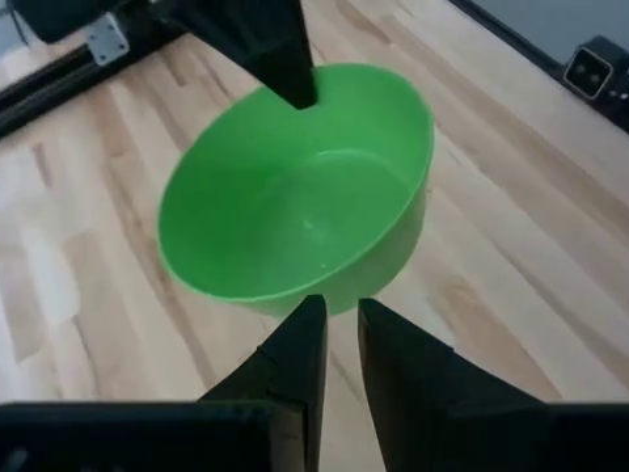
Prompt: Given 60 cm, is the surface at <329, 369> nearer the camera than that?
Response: yep

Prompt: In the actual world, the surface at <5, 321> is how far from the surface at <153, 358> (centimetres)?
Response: 20.3 cm

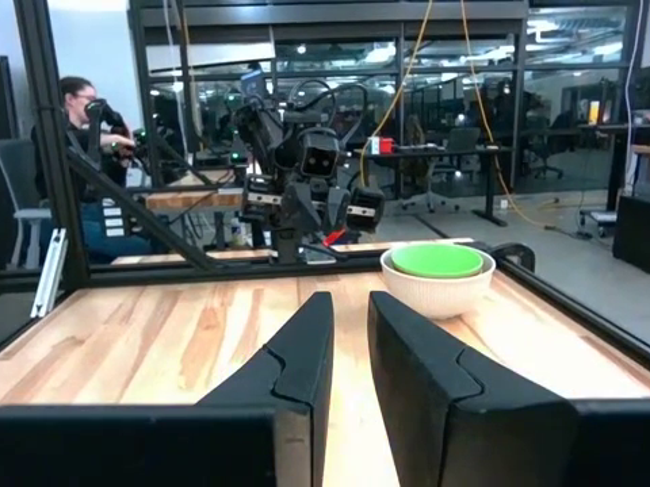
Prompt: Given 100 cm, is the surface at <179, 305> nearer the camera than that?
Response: yep

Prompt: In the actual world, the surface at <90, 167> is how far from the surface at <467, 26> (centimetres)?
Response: 475.2 cm

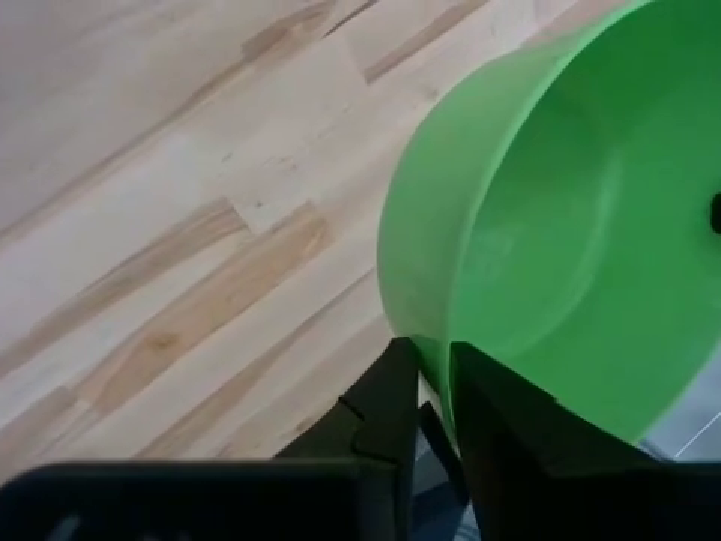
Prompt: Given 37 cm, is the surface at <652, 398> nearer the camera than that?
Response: yep

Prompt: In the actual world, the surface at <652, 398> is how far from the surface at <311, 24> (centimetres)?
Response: 29.9 cm

